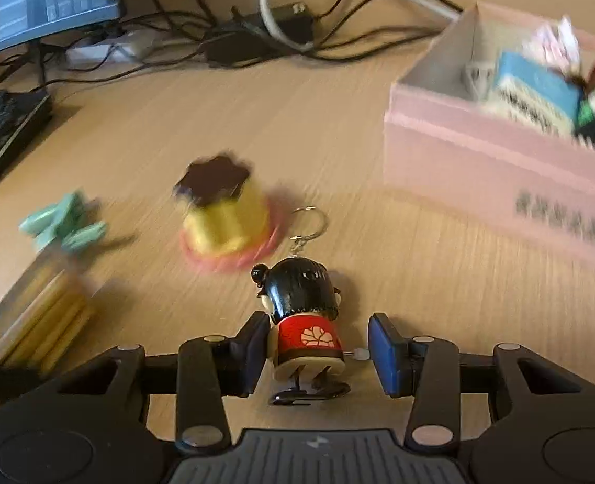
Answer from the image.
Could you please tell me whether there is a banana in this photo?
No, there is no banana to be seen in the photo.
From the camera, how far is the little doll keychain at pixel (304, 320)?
0.128 meters
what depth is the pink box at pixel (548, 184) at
0.150 meters
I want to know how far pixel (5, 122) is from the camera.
0.306 meters
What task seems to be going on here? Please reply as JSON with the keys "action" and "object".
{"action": "grasping or positioning to grasp", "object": "small wind-up figure with a key ring"}
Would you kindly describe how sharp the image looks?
Somewhat soft and blurry.
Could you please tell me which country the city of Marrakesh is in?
Marrakesh is in Morocco.
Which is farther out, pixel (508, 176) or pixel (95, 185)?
Pixel (95, 185)
